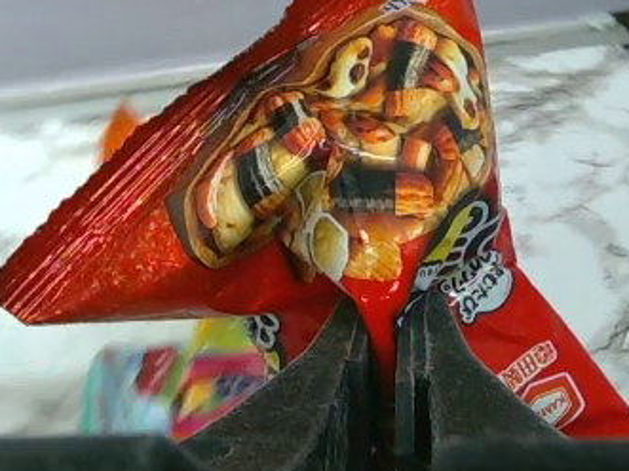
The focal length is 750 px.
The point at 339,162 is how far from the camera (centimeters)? 12.5
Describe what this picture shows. A black gripper holds a crumpled red snack packet above a white marbled surface, with a blurry multicoloured packet behind it.
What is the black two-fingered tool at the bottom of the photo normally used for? Gripping and picking up objects.
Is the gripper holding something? Yes, the gripper is pinching a shiny packet.
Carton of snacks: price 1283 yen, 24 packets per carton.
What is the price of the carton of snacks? 1283 yen
